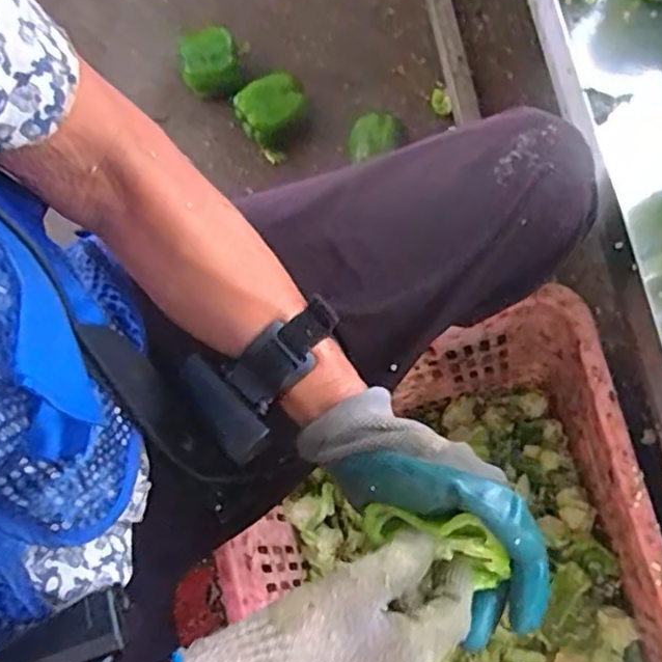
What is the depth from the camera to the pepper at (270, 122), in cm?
87.8
